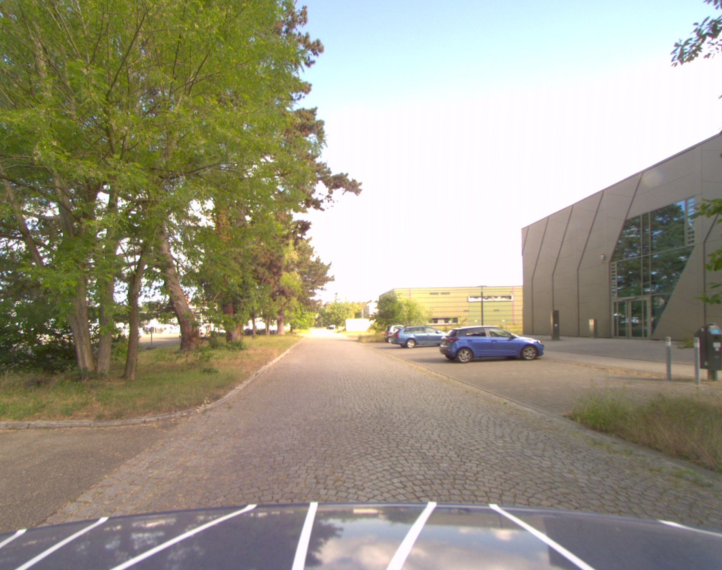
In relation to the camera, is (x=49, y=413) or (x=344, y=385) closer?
(x=49, y=413)

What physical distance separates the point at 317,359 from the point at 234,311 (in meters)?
4.94

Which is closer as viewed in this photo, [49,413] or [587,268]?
[49,413]

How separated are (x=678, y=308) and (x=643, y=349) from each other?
4.84 metres

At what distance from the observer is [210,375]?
926 cm

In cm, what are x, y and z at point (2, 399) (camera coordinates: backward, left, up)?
(-617, 757, -236)

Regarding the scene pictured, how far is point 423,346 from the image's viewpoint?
2563 centimetres

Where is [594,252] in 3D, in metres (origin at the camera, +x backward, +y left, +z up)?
(-26.83, -15.64, 1.99)

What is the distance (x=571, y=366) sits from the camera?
43.9 ft

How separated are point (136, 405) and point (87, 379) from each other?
2456mm

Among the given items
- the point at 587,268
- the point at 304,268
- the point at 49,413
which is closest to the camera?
the point at 49,413

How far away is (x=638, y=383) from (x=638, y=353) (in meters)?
7.84

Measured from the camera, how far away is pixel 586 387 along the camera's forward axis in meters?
9.84

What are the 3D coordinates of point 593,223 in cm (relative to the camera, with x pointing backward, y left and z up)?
(-2701, -1553, 397)

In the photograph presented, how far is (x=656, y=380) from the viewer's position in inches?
407

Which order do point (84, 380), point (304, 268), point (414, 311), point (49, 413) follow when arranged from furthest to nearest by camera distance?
1. point (414, 311)
2. point (304, 268)
3. point (84, 380)
4. point (49, 413)

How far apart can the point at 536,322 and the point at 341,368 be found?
82.8 feet

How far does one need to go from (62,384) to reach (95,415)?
2.70m

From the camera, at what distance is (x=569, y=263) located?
2945 centimetres

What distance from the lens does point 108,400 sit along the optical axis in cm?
619

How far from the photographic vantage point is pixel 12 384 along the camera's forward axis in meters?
6.80

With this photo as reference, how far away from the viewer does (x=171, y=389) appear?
24.8ft

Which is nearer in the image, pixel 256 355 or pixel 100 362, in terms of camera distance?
pixel 100 362
